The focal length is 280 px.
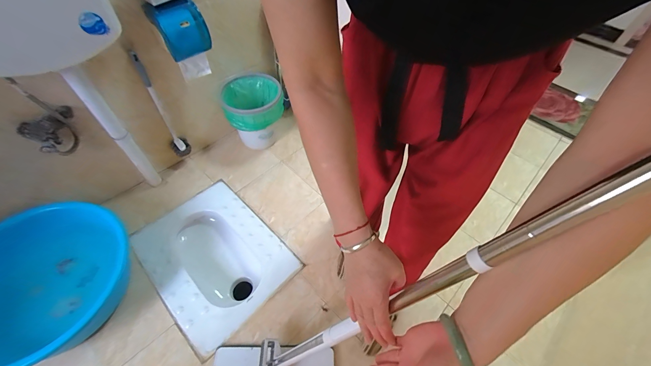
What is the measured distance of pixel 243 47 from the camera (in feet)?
3.826

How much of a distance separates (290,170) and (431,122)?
33.81 inches

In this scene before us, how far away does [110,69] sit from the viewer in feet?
2.749

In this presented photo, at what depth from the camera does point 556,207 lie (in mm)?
224

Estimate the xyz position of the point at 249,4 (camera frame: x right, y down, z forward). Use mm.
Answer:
(-308, -723, 1120)

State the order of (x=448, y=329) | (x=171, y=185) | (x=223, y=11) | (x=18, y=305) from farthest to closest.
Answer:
(x=171, y=185) > (x=223, y=11) > (x=18, y=305) > (x=448, y=329)

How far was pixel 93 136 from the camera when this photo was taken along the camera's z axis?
96.6 centimetres

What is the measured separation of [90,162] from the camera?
1.024 metres

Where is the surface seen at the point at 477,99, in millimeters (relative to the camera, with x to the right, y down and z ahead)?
(233, -128, 424)

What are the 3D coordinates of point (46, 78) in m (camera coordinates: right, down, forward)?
(-0.767, -0.287, 0.760)

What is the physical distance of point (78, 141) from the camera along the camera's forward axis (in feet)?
2.952

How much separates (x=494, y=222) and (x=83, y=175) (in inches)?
65.56

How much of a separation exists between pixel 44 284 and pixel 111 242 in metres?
0.195

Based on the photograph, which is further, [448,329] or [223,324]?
[223,324]

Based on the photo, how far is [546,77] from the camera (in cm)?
39.2

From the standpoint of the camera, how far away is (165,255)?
102.2cm

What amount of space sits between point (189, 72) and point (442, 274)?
1.020 metres

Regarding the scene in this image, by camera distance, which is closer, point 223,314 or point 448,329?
point 448,329

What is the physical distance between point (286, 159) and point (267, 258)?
462 mm

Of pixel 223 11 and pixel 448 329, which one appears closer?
pixel 448 329

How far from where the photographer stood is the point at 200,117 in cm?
117.2

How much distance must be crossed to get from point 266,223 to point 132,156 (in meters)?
0.565

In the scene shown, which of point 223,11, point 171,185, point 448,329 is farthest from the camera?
point 171,185
